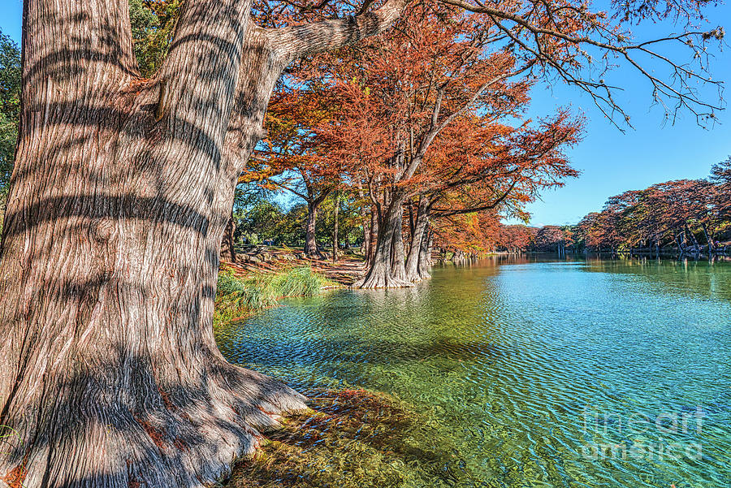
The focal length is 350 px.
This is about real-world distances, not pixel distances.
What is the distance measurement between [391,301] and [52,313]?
315 inches

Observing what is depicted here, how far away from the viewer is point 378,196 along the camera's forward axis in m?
14.6

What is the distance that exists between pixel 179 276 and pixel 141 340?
1.39ft

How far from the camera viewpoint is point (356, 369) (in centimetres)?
402

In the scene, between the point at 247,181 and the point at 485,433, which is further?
the point at 247,181

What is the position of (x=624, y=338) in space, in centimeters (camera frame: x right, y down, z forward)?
(378, 138, 511)

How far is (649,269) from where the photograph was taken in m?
19.3

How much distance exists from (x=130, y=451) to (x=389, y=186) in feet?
39.1

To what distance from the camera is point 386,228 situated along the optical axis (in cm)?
1336

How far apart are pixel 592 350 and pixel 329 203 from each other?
25.5 meters

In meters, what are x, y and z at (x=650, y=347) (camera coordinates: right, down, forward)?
(3.71, 1.35, 4.56)

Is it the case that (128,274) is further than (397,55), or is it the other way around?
(397,55)

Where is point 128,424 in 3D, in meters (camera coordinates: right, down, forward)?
(-1.24, 0.94, 1.83)

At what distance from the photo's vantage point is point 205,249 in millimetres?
2443

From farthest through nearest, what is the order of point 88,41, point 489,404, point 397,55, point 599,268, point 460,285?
point 599,268 > point 460,285 > point 397,55 > point 489,404 > point 88,41

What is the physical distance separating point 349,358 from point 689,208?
43.6m

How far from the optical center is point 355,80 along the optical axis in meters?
10.7

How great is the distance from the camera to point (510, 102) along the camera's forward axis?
552 inches

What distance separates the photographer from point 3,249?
199 cm

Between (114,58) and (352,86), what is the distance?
29.9 feet

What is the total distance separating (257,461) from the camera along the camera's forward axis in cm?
209

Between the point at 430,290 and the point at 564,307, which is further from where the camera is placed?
the point at 430,290

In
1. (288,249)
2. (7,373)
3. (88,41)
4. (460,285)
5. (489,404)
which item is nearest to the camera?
(7,373)
